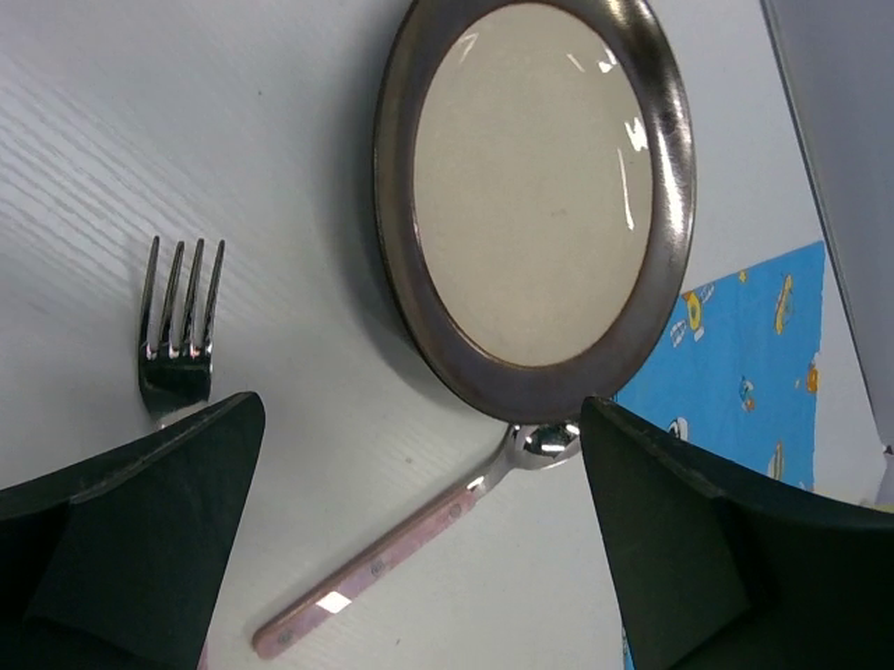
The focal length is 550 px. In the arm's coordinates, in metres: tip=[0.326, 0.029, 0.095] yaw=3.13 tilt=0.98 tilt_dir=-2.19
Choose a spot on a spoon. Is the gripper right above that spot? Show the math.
Spoon: pixel (528, 447)
Where the gripper would land: (291, 365)
Offset right in the picture ≈ 0.126 m
Offset up in the picture ≈ -0.056 m
Picture right, in the arm's axes = (cos(yaw), sin(yaw)) = (cos(3.13), sin(3.13)) = (-1.000, 0.012)
Picture up, in the arm's axes = (-sin(yaw), cos(yaw)) = (-0.012, -1.000)
Move = offset right * picture right + offset up * picture up = 0.126 * (-1.000, 0.012) + (-0.056) * (-0.012, -1.000) = (-0.125, 0.058) m
Goal = tip + move = (0.326, 0.029) + (-0.125, 0.058) = (0.201, 0.087) m
Distance to move = sqrt((-0.125)^2 + 0.058^2) = 0.138 m
Lined up (within 0.02 m)? 0.138 >= 0.02, so no
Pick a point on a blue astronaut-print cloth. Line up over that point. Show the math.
Blue astronaut-print cloth: pixel (728, 380)
Where the gripper would land: (291, 365)
Offset right in the picture ≈ 0.372 m
Offset up in the picture ≈ -0.052 m
Picture right, in the arm's axes = (cos(yaw), sin(yaw)) = (cos(3.13), sin(3.13)) = (-1.000, 0.012)
Picture up, in the arm's axes = (-sin(yaw), cos(yaw)) = (-0.012, -1.000)
Move = offset right * picture right + offset up * picture up = 0.372 * (-1.000, 0.012) + (-0.052) * (-0.012, -1.000) = (-0.371, 0.056) m
Goal = tip + move = (0.326, 0.029) + (-0.371, 0.056) = (-0.045, 0.085) m
Distance to move = sqrt((-0.371)^2 + 0.056^2) = 0.375 m
Lined up before the move (within 0.02 m)? 0.375 >= 0.02, so no
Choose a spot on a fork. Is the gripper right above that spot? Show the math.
Fork: pixel (172, 366)
Where the gripper would land: (291, 365)
Offset right in the picture ≈ -0.043 m
Offset up in the picture ≈ 0.005 m
Picture right, in the arm's axes = (cos(yaw), sin(yaw)) = (cos(3.13), sin(3.13)) = (-1.000, 0.012)
Picture up, in the arm's axes = (-sin(yaw), cos(yaw)) = (-0.012, -1.000)
Move = offset right * picture right + offset up * picture up = -0.043 * (-1.000, 0.012) + 0.005 * (-0.012, -1.000) = (0.043, -0.006) m
Goal = tip + move = (0.326, 0.029) + (0.043, -0.006) = (0.369, 0.023) m
Distance to move = sqrt(0.043^2 + (-0.006)^2) = 0.043 m
Lined up (within 0.02 m)? 0.043 >= 0.02, so no
